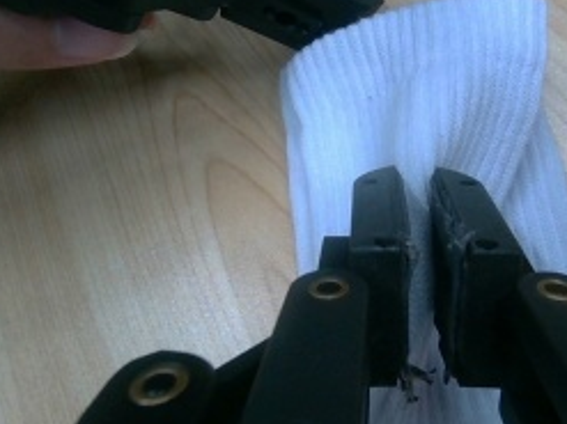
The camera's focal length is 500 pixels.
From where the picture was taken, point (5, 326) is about 5.9 inches away.
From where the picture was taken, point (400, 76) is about 4.3 inches away.
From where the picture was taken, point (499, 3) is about 4.0 inches away.
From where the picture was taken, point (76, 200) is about 6.3 inches away.
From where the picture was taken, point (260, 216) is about 5.6 inches away.
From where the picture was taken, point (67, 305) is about 5.8 inches away.
